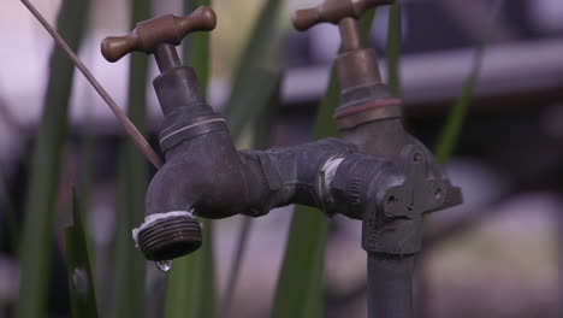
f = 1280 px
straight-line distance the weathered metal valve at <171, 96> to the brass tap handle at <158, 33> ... 3.0 centimetres
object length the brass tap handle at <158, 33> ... 5.4 centimetres
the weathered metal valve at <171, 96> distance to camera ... 58.1 centimetres
